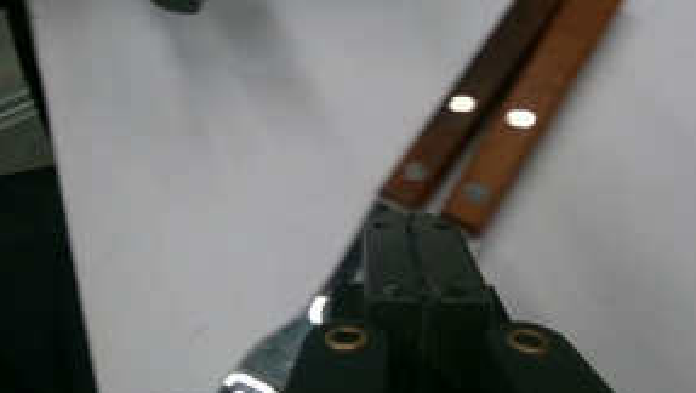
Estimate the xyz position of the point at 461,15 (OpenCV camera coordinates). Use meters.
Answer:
(0.040, -0.064, 0.187)

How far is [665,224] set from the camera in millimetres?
138

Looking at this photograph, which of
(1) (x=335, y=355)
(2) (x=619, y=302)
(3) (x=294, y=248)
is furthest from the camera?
(3) (x=294, y=248)

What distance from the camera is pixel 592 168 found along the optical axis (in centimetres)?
15.0

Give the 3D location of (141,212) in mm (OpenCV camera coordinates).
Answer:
(-66, 5, 170)

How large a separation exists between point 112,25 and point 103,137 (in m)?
0.058

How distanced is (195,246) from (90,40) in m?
0.114

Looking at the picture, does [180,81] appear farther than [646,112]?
Yes

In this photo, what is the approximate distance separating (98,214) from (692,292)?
17.4 cm

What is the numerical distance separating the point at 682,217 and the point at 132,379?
0.506 ft

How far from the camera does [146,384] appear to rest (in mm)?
141

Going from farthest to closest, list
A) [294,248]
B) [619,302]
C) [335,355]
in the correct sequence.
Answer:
[294,248], [619,302], [335,355]

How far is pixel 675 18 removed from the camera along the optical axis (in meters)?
0.170

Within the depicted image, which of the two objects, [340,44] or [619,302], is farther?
[340,44]

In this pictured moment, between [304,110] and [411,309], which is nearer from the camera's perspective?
[411,309]

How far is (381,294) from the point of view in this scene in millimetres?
75

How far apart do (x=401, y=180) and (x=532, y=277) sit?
43mm

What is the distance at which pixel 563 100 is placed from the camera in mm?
162

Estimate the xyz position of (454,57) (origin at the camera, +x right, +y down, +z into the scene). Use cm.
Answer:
(3.6, -4.7, 17.8)

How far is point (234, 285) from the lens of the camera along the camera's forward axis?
0.495 ft

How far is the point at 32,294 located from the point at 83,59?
0.368ft

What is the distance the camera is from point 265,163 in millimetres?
170

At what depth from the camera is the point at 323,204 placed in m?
0.159
